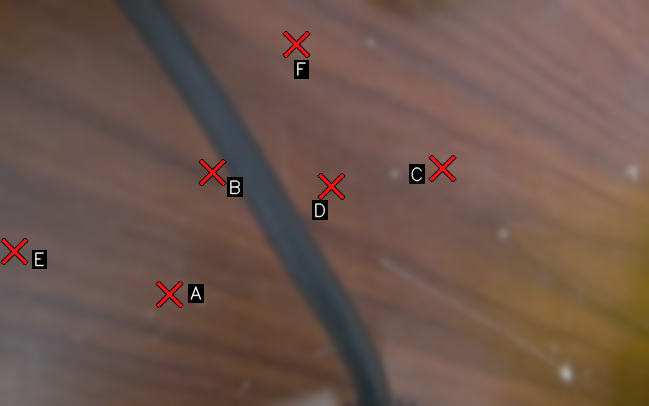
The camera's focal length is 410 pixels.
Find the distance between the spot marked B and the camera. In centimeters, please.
9.4 cm
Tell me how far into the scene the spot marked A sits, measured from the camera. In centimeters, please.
9.5 cm
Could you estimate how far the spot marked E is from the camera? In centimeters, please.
8.6 cm
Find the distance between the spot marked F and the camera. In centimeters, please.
9.4 cm
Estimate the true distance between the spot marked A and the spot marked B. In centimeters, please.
2.6 cm
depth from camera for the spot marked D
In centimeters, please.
10.1 cm
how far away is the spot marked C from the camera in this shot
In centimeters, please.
10.7 cm
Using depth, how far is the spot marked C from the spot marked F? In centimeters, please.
4.8 cm
